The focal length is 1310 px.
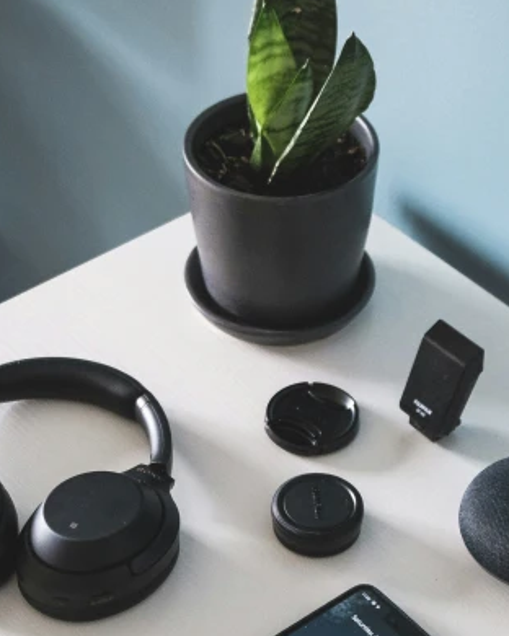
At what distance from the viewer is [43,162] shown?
56.1 inches

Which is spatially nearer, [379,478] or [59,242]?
[379,478]

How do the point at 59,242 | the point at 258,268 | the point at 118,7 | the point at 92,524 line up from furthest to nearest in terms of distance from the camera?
the point at 59,242 → the point at 118,7 → the point at 258,268 → the point at 92,524

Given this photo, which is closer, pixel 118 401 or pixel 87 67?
pixel 118 401

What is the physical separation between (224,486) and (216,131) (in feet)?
0.82

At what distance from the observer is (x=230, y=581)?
0.73m

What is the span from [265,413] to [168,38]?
0.47m

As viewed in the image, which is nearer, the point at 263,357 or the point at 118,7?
the point at 263,357

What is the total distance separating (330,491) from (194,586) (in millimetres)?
97

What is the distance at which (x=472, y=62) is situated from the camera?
91cm

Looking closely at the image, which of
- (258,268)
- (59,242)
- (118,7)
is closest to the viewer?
(258,268)

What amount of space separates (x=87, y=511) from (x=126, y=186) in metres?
0.66

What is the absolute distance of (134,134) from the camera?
1278 millimetres

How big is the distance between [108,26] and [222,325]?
458 millimetres

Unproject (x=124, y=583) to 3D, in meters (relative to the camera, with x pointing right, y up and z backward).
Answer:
(-0.07, -0.14, -0.70)

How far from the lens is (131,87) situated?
49.1 inches

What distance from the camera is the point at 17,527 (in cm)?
72

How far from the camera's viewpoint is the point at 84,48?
4.19 feet

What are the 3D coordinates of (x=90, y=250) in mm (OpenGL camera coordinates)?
(-177, 73, -1421)

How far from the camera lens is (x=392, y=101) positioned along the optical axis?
984mm

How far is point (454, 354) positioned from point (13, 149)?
2.66 ft

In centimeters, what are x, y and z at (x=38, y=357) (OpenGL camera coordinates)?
(-14, -3, -83)

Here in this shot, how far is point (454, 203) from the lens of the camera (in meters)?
0.98
